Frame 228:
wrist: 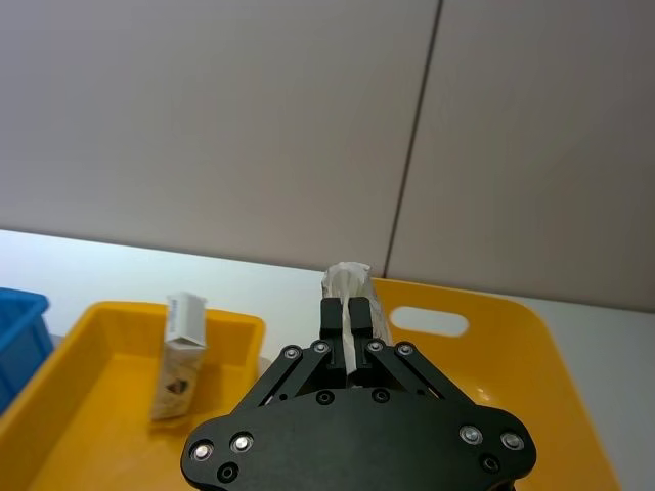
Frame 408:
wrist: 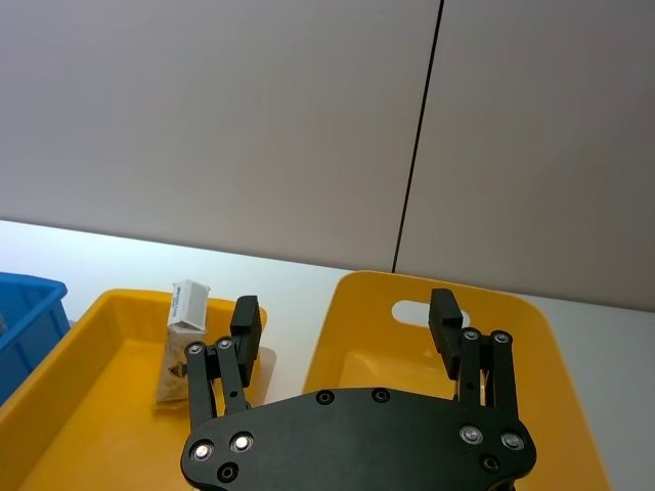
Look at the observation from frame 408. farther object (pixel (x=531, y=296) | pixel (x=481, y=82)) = Pixel (x=531, y=296).
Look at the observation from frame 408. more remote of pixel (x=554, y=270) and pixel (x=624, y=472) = Pixel (x=554, y=270).
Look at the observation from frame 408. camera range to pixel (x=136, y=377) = 41.2 cm.
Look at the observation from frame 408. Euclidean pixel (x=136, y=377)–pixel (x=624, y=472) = 48.9 cm.
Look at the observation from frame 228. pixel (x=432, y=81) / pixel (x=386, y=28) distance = 7.3 cm.
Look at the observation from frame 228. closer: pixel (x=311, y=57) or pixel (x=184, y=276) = Pixel (x=311, y=57).
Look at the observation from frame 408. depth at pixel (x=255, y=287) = 54.8 cm.
